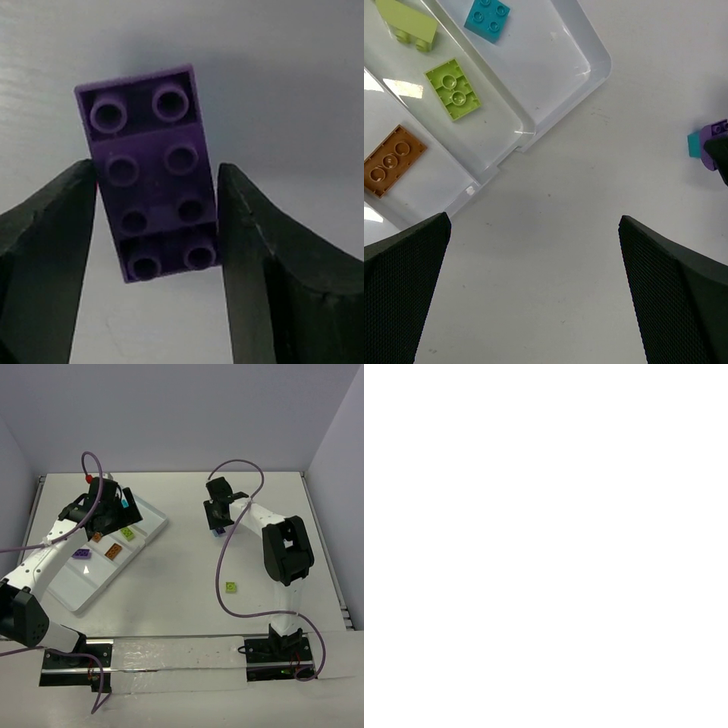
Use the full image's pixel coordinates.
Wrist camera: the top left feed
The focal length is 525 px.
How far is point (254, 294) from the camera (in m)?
0.079
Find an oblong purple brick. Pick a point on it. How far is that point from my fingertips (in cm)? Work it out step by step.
Where the fingertips would meet: at (154, 174), depth ≈ 14.9 cm
Oblong purple brick: at (139, 119), depth ≈ 14.0 cm
Ahead = object depth - fingertip depth = 14.0 - 14.9 = -0.9 cm
Right of the fingertips ≈ -0.4 cm
Down from the fingertips ≈ -1.6 cm
Straight-line distance = sqrt(ahead^2 + right^2 + down^2) = sqrt((-0.9)^2 + (-0.4)^2 + (-1.6)^2) = 1.9 cm
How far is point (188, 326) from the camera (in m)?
0.210
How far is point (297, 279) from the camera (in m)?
0.069
